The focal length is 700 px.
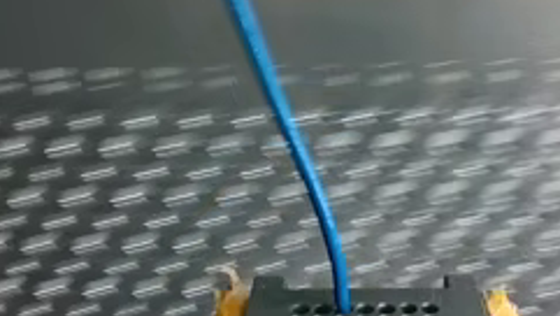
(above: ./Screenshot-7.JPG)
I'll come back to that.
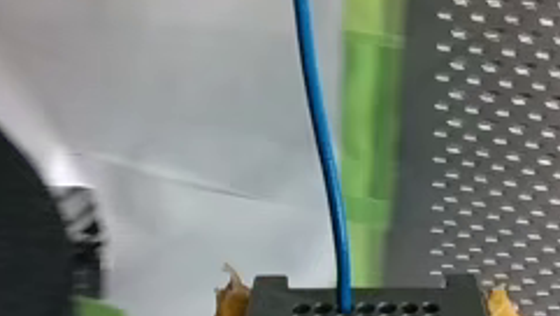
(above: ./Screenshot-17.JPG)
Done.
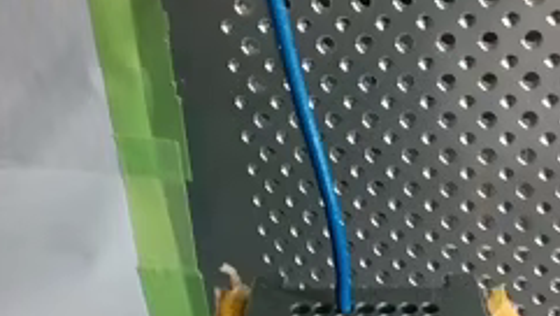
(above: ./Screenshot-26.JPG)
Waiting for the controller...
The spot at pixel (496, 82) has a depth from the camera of 0.342 metres.
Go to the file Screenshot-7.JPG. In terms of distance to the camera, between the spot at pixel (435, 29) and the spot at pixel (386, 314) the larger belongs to the spot at pixel (435, 29).
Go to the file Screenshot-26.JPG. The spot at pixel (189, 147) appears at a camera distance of 0.407 metres.
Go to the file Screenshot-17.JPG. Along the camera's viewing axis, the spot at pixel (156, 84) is 0.574 metres out.
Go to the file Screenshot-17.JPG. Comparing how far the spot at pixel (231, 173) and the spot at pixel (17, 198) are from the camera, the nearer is the spot at pixel (231, 173).
